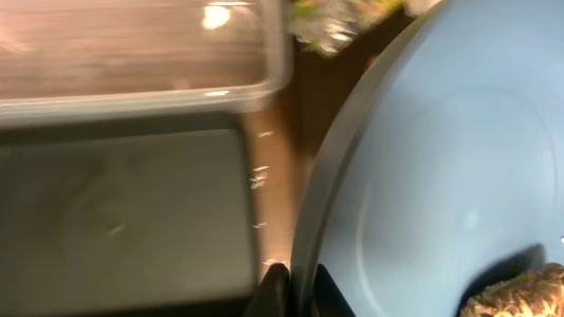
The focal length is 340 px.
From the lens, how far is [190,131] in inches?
12.91

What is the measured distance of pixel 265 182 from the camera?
0.327m

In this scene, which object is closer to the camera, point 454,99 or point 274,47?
point 454,99

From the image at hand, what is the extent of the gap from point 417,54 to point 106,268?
322mm

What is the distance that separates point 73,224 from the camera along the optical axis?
1.050 feet

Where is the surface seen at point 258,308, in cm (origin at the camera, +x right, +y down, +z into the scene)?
(-0.5, 2.9, 6.7)

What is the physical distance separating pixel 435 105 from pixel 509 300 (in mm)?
99

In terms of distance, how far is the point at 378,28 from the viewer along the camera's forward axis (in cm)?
34.1

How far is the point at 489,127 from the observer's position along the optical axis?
13.7 centimetres

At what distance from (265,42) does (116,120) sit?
0.507ft

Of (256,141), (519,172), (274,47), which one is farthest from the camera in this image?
(256,141)

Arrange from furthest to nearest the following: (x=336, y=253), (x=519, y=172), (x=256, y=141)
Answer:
1. (x=256, y=141)
2. (x=519, y=172)
3. (x=336, y=253)

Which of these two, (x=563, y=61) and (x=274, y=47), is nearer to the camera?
(x=563, y=61)

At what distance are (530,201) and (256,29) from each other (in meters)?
0.276

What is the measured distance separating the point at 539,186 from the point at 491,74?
0.068m

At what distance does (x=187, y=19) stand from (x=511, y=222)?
0.317 m

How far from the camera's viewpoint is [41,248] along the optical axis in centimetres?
31.8

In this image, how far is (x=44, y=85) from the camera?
33.0 centimetres

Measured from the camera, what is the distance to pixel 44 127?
310mm

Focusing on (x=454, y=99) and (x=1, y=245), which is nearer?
(x=454, y=99)

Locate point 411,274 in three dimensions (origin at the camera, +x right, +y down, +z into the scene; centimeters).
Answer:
(5.2, 4.6, 13.5)

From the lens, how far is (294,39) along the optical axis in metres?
0.338

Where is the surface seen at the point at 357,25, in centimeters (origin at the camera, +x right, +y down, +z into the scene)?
(7.6, -13.3, 34.0)
